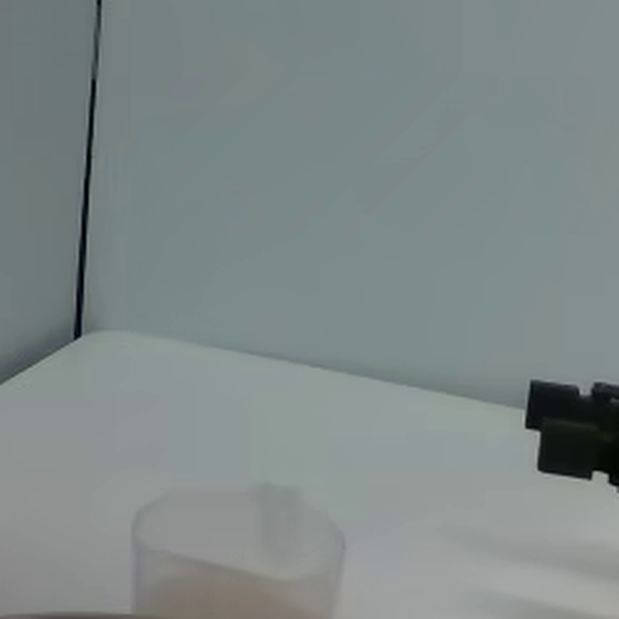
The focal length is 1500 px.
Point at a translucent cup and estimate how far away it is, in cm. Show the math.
Position in the image: (265, 546)
Opposite edges: (134, 536), (340, 577)
Span in pixels = sqrt((340 - 134)**2 + (577 - 536)**2) = 210 px
True span ~ 7.0 cm
Depth = focal length * true span / span in pixels = 1500 * 7.0 / 210 = 50.0 cm
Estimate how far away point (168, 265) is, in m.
0.93
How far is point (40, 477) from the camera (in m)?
0.72
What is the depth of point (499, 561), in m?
0.67
